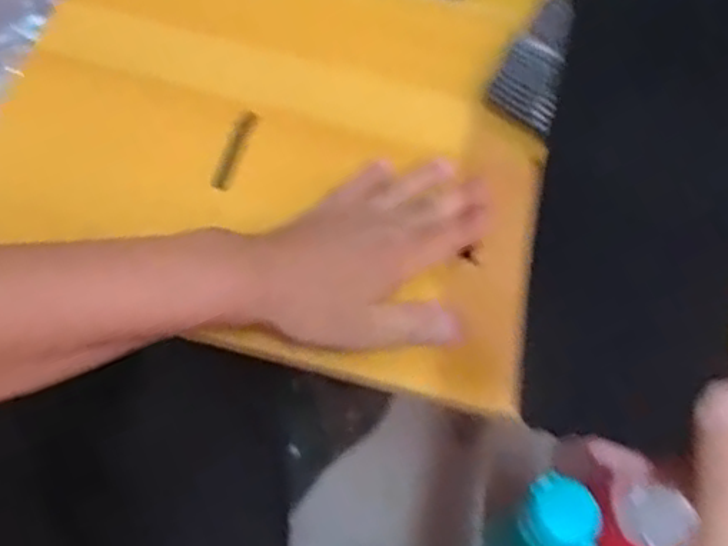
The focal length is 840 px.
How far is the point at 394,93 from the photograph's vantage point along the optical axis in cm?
59.1

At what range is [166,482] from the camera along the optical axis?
611 mm

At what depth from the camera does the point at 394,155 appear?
1.884ft

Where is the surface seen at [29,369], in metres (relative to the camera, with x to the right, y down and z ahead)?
(-0.156, 0.044, 0.395)

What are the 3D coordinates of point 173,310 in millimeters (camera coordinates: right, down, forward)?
(-97, 18, 428)

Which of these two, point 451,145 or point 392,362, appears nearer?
point 392,362

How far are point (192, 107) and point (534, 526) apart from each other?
469 mm

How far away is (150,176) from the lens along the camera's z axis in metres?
0.542

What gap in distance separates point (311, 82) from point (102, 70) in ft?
0.470

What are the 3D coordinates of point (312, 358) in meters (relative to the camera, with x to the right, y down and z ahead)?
(-0.031, 0.048, 0.498)

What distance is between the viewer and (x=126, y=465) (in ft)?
2.008

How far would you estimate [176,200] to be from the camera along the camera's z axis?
54.1 cm

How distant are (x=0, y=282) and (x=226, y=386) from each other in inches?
11.34

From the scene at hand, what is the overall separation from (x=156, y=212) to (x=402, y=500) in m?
0.517

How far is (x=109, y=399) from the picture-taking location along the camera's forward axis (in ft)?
2.059

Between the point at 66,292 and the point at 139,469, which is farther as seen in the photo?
the point at 139,469

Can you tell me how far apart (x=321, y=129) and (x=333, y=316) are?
0.561 ft

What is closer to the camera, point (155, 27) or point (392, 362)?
point (392, 362)

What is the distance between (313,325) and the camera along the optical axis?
457 millimetres

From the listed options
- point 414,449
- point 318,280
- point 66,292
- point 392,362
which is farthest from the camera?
point 414,449

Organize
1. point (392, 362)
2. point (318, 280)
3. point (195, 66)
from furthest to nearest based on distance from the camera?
point (195, 66)
point (392, 362)
point (318, 280)

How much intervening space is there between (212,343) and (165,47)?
0.728ft

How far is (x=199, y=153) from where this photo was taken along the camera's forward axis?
549 mm
